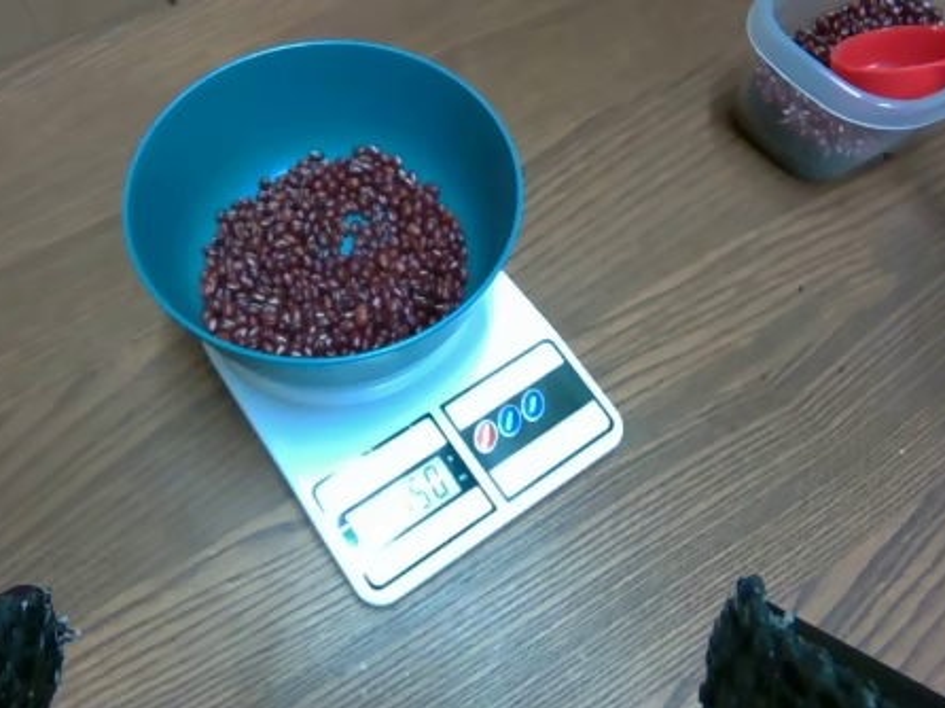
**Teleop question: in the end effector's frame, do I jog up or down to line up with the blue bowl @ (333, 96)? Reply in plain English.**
To aim directly at the blue bowl @ (333, 96), the end effector must shift, in its own frame, up.

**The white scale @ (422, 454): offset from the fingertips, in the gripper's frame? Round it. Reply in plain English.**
In the gripper's own frame, the offset from the fingertips to the white scale @ (422, 454) is 1 centimetre to the right, 10 centimetres down and 21 centimetres forward.

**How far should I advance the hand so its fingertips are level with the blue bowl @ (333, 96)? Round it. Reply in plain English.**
The approach-axis offset between the TCP and the blue bowl @ (333, 96) is 30 centimetres.

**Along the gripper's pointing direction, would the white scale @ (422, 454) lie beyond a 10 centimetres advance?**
Yes

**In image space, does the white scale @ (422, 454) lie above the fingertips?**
Yes.

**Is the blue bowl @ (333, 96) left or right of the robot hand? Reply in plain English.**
With the gripper as reference, the blue bowl @ (333, 96) sits to the left.

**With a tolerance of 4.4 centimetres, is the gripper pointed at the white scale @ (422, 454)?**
No

